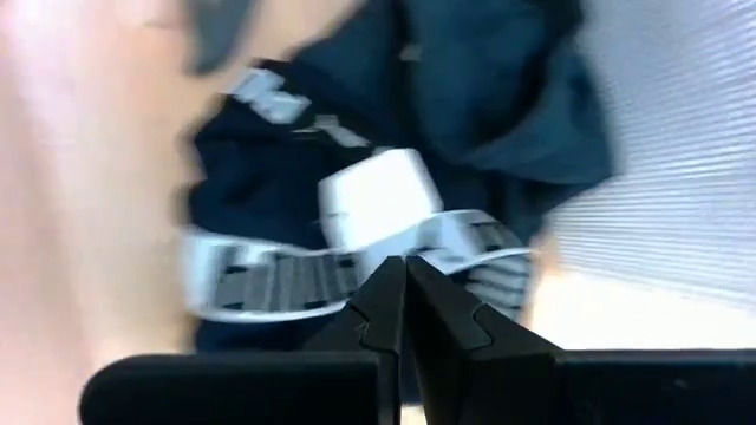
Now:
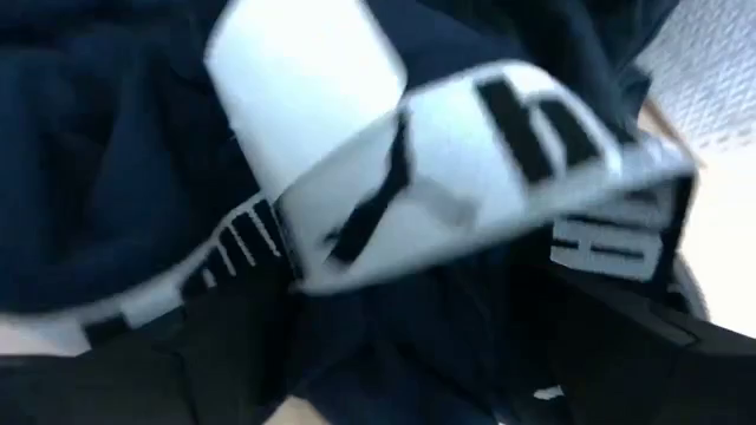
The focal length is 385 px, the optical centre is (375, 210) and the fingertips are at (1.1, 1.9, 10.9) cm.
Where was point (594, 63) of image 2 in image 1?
[515, 213]
